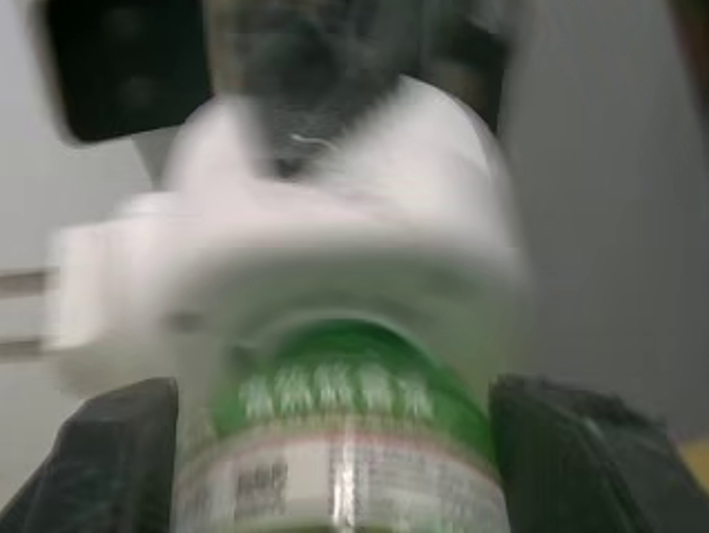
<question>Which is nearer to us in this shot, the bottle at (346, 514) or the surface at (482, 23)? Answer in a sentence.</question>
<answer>Measured from the camera, the closer of the bottle at (346, 514) and the surface at (482, 23) is the bottle at (346, 514).</answer>
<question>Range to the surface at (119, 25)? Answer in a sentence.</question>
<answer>The camera sees the surface at (119, 25) at a depth of 20.7 centimeters.</answer>
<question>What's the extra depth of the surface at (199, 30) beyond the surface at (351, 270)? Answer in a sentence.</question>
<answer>The depth of the surface at (199, 30) exceeds that of the surface at (351, 270) by 11.2 centimeters.</answer>
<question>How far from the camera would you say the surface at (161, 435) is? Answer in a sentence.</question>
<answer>In camera coordinates, the surface at (161, 435) has a depth of 8.2 centimeters.</answer>
